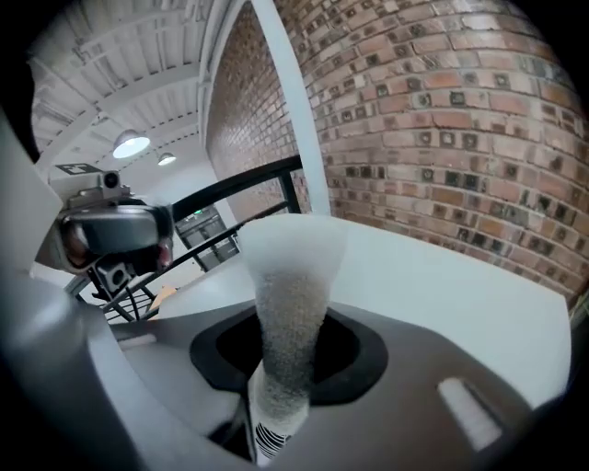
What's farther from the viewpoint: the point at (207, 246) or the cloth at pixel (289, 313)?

The point at (207, 246) is further away.

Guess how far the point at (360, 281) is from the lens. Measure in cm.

That's 22.9 cm.

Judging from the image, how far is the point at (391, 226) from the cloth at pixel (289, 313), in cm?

My estimate is 64.9 cm.

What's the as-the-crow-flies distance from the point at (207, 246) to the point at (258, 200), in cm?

approx 134.6 cm

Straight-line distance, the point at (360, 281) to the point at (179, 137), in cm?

I'd say 521.1 cm.

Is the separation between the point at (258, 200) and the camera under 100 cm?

no

